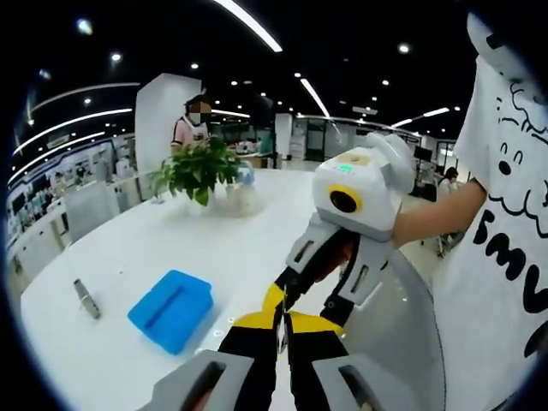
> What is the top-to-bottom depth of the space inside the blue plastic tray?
approx. 1.8 inches
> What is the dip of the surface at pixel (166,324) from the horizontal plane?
approx. 0 degrees
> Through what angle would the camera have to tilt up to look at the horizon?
approx. 22 degrees
